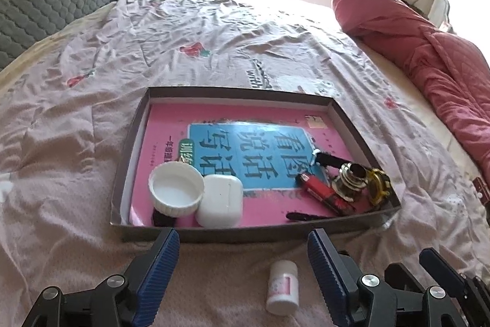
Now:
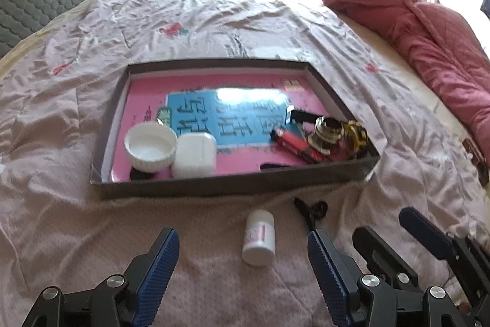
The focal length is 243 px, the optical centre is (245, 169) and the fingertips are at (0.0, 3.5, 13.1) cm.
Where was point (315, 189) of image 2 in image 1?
[336, 238]
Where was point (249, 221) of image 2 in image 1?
[273, 271]
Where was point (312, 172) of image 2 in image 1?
[337, 223]
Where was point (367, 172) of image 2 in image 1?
[386, 219]
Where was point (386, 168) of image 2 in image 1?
[404, 214]
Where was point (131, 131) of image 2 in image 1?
[156, 170]
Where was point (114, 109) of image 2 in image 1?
[134, 137]
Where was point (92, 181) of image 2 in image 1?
[112, 223]
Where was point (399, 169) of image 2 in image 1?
[415, 215]
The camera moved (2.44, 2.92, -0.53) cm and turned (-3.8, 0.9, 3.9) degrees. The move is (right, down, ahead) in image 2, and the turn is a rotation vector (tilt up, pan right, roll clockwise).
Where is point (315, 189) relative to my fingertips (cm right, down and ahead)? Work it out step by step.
Same point in image 1: (336, 238)
Lens distortion: too large to triangulate
Estimated depth ≈ 25.4 cm
Right of the camera ≈ 7.5 cm
Down from the camera ≈ 2.2 cm
From the fingertips = (right, down, depth) - fingertips = (7.5, 2.2, 25.4) - (0.0, 3.5, 13.1) = (7.5, -1.3, 12.3) cm
Is that point where the fingertips would close? no
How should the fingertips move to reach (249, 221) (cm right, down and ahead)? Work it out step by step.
Same point in image 1: (273, 271)
Lens distortion: too large to triangulate
Estimated depth ≈ 21.3 cm
Right of the camera = (x - centre x) × depth / focal length = (249 - 245) × 21.3 / 243 = 0.4 cm
Down from the camera = (y - centre y) × depth / focal length = (221 - 169) × 21.3 / 243 = 4.6 cm
From the fingertips = (right, down, depth) - fingertips = (0.4, 4.6, 21.3) - (0.0, 3.5, 13.1) = (0.4, 1.1, 8.2) cm
Is that point where the fingertips would close? no
